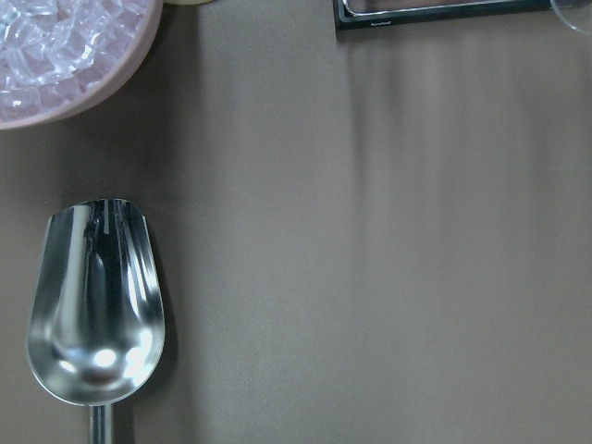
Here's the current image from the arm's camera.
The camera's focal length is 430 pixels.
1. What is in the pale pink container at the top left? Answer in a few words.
Clear, ice-like cubes
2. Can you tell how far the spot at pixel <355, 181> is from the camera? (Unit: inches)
13.7 inches
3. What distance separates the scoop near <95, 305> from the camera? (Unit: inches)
12.4 inches
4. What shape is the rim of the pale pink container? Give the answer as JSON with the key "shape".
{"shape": "round"}
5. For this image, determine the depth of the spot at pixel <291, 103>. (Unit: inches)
13.3 inches
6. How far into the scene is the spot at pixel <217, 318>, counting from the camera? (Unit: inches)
13.7 inches
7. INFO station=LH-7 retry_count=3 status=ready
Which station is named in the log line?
The station in the log line is LH-7.
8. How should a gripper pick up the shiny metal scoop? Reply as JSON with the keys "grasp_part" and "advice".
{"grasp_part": "handle", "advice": "Grip the handle firmly, as smooth metal can slip, and keep the open side facing up."}
